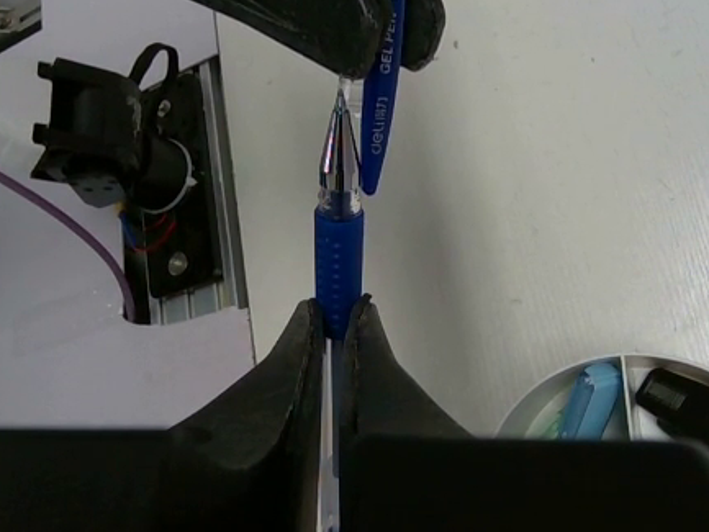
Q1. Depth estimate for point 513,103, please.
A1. 18 in

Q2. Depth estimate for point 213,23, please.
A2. 23 in

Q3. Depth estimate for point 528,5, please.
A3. 18 in

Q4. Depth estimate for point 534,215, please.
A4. 17 in

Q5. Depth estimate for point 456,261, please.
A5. 17 in

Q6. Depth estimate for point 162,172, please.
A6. 20 in

